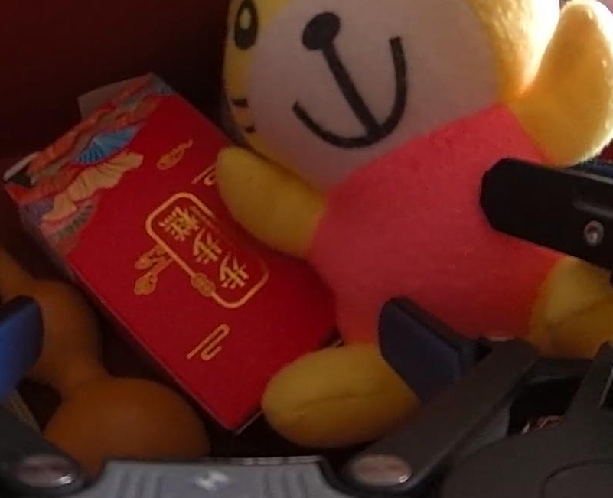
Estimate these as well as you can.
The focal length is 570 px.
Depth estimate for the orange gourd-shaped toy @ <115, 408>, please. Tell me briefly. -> 16.5 centimetres, roughly.
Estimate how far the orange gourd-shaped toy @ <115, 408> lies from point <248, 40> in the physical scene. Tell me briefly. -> The distance is about 12.1 centimetres.
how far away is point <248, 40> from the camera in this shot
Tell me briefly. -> 16.4 centimetres or so.
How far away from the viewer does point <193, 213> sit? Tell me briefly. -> Roughly 20.0 centimetres.
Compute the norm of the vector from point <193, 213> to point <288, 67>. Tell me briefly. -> I get 7.0 centimetres.
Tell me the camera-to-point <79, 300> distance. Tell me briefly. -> I'd say 19.4 centimetres.
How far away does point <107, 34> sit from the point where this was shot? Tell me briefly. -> Roughly 19.5 centimetres.
